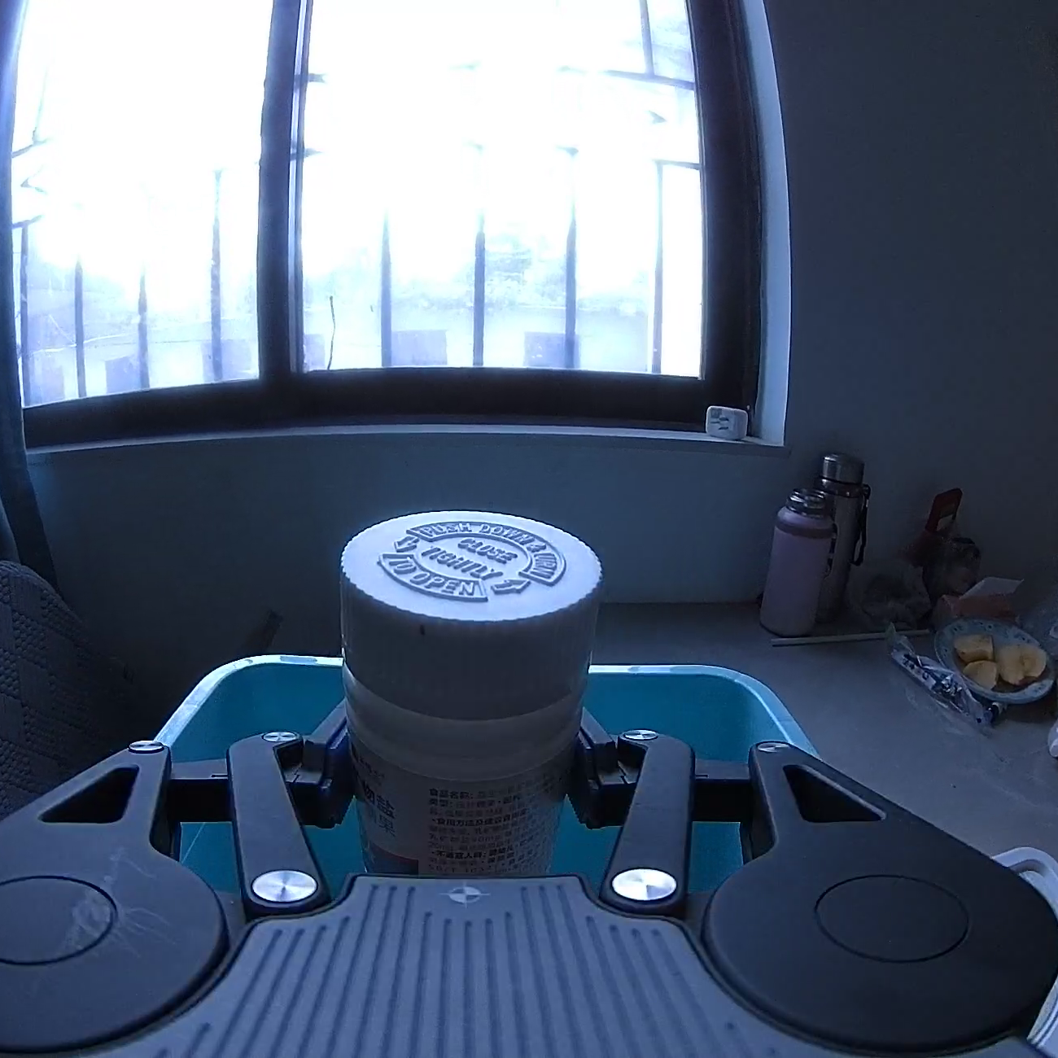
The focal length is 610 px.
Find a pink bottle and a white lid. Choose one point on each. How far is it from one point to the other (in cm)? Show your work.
Pink bottle: at (802, 538), depth: about 70.7 cm
White lid: at (467, 611), depth: about 8.8 cm
Offset in the image plane: about 41.7 cm
Depth offset = 70.7 - 8.8 = 61.9 cm
Distance = sqrt(offset in the image plane^2 + depth offset^2) = sqrt(41.7^2 + 61.9^2) = 74.6 cm
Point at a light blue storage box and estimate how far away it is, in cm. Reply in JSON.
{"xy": [720, 710], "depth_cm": 33.5}
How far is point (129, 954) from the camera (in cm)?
4.4
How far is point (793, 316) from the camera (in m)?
0.71
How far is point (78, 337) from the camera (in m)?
0.87
